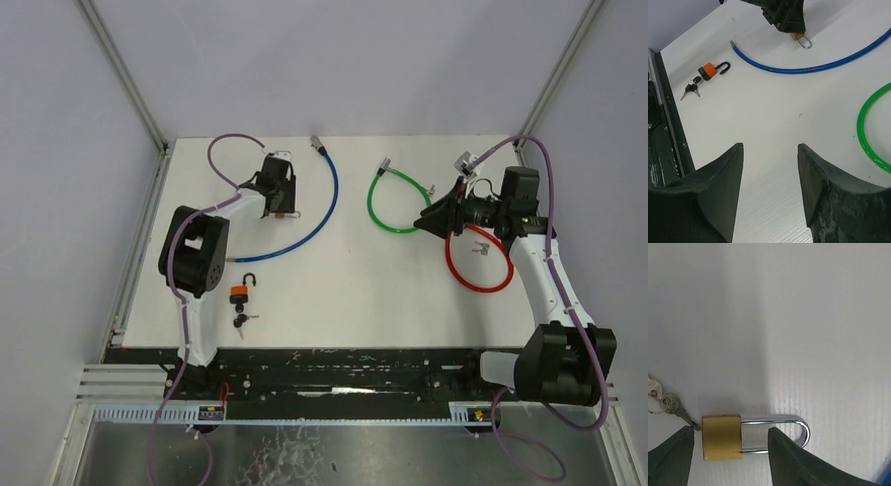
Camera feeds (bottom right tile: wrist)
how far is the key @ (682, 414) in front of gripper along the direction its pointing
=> Approximately 0.9 inches.
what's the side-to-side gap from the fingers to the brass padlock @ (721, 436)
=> Left 0.2 inches.
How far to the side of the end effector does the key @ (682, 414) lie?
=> Left 1.3 inches.
